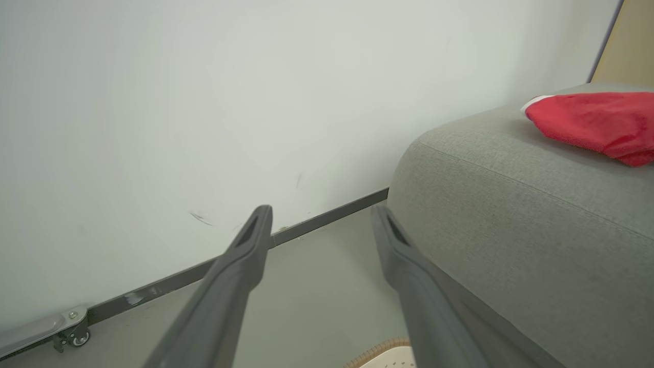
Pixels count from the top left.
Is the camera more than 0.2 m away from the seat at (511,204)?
yes
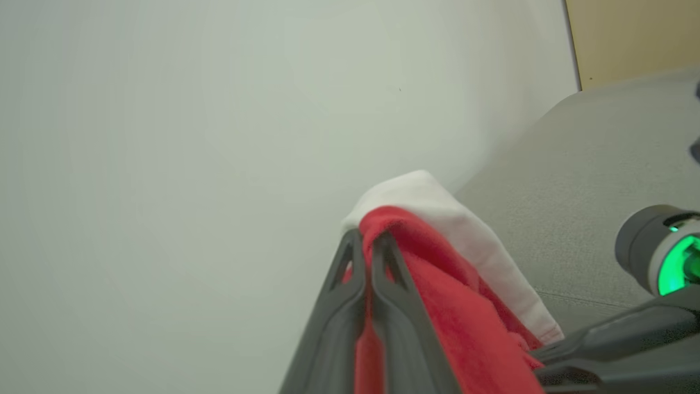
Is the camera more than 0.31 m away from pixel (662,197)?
yes
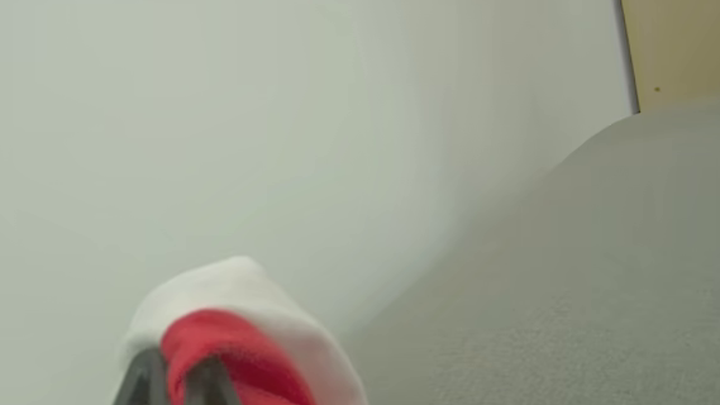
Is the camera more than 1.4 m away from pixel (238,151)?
no
